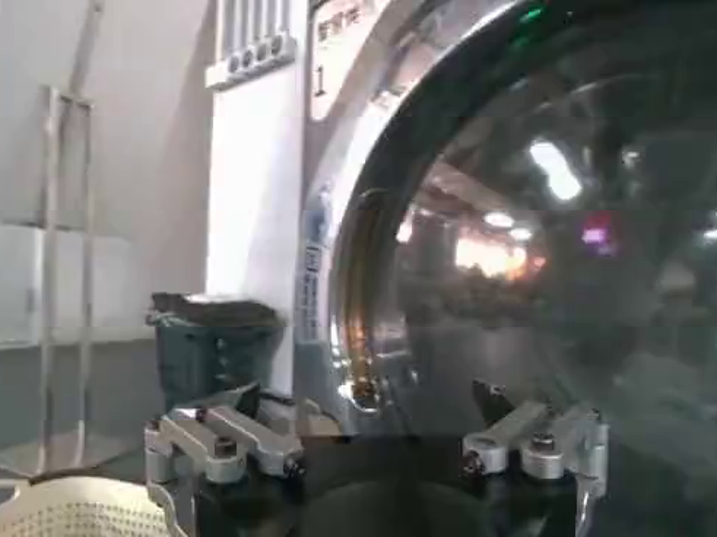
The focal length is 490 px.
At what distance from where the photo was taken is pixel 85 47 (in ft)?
4.10

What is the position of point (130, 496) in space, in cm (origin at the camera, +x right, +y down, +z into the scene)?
(-35.9, 35.9, 74.0)

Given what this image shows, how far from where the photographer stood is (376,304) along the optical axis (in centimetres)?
46.8

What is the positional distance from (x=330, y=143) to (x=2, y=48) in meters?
1.09

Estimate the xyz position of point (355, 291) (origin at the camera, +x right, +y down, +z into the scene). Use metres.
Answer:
(-0.003, 0.022, 0.462)

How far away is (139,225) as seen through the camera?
1471 mm

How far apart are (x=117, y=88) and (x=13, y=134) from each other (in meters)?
0.31

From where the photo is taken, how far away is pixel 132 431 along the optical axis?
4.862 feet

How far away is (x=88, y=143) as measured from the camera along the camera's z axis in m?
1.29

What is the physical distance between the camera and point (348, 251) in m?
0.46

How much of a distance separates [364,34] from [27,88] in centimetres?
108.8

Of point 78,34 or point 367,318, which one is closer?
point 367,318

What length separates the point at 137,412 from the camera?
166.4 cm

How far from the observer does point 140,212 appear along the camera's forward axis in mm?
1470

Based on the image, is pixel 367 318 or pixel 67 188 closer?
pixel 367 318

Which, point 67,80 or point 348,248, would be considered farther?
point 67,80

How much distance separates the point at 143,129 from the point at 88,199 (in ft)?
0.89

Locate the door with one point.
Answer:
(576, 248)
